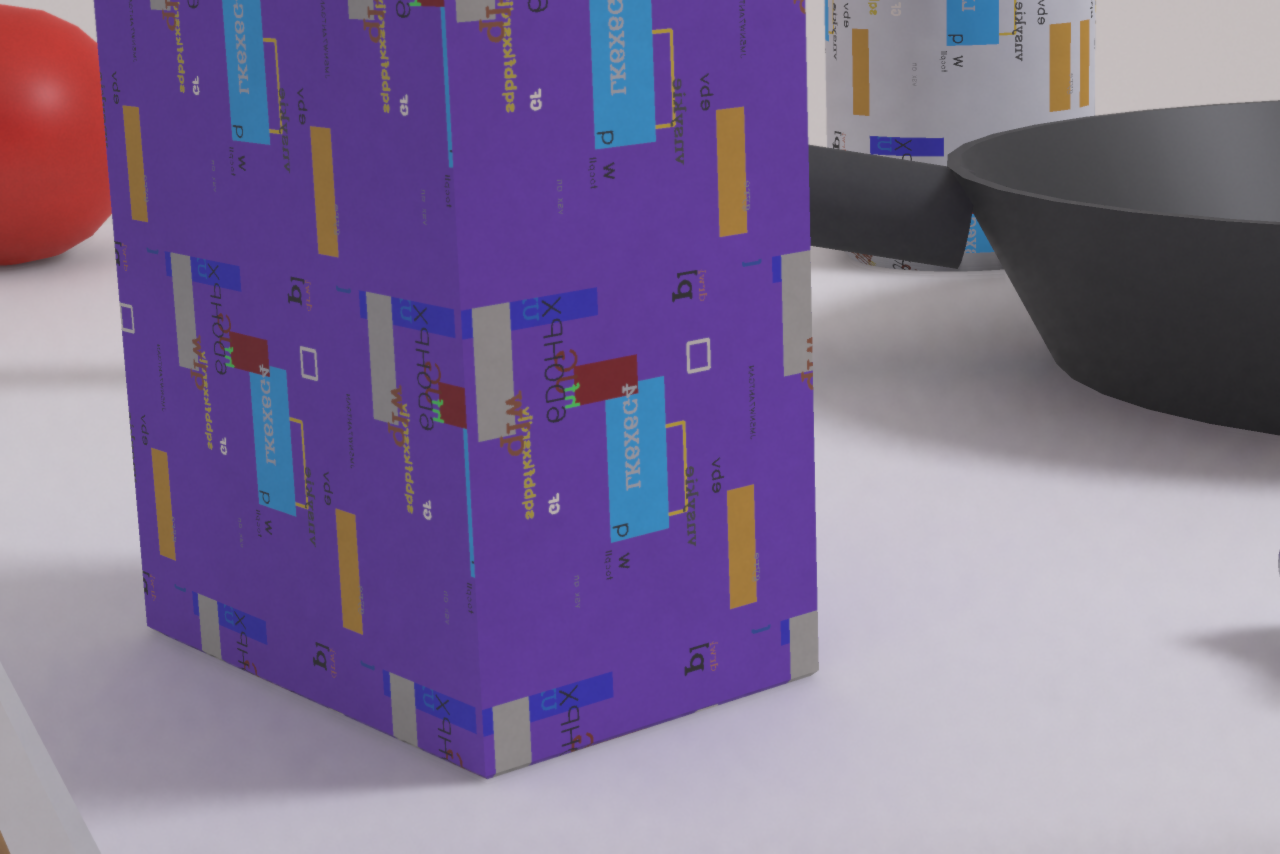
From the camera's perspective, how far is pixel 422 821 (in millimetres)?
295

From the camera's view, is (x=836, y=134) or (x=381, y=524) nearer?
(x=381, y=524)

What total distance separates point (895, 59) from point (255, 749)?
381 millimetres

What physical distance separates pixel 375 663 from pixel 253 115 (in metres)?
0.075

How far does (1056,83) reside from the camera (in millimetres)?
657

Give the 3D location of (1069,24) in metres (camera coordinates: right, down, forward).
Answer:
(0.116, -0.109, 0.656)

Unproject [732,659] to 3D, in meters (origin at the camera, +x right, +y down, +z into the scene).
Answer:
(0.013, 0.032, 0.331)

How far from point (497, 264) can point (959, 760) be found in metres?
0.086

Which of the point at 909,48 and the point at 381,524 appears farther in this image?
the point at 909,48

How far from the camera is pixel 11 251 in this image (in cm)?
71.9

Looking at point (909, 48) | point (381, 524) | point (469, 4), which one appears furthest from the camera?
point (909, 48)

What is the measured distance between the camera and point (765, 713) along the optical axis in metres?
0.328

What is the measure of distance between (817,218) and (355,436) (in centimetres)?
22.9

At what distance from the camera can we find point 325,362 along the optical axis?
32.0 cm

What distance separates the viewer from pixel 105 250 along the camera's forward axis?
76.2 centimetres

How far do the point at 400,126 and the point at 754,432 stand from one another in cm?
6.6

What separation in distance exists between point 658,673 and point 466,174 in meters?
0.074

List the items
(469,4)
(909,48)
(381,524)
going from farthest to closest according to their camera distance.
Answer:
(909,48) → (381,524) → (469,4)

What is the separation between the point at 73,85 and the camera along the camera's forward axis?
70.9 centimetres

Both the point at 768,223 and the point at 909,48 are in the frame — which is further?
the point at 909,48

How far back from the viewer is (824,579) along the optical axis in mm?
388

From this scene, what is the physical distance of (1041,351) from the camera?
55.7 centimetres

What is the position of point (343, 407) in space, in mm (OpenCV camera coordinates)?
(-39, -3, 318)
